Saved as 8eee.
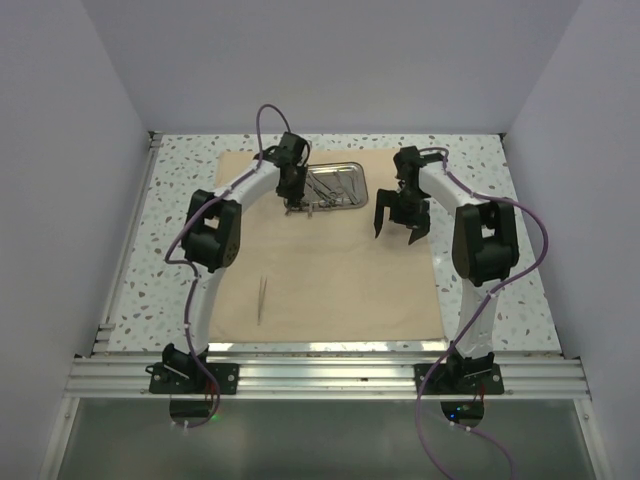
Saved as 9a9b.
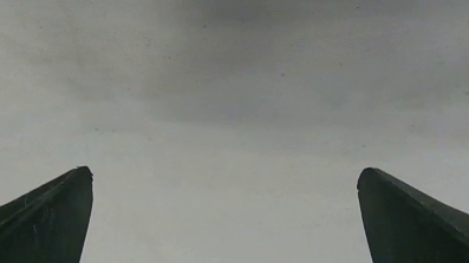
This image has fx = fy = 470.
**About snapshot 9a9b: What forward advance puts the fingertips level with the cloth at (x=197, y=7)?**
around 1.4 in

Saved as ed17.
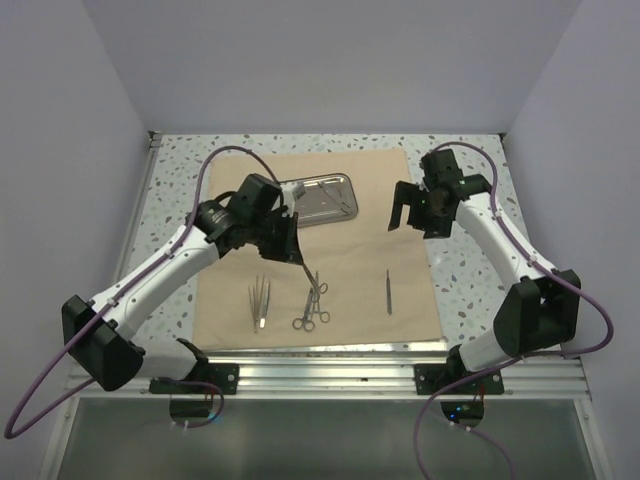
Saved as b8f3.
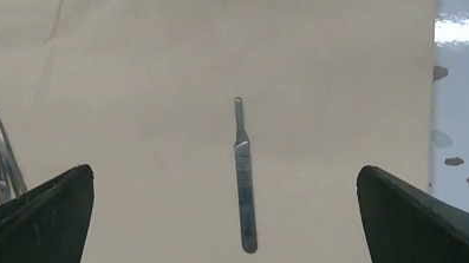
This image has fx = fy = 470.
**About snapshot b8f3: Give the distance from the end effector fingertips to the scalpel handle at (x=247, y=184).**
around 6.7 in

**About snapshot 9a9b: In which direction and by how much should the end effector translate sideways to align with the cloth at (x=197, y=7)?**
left: 0.3 in

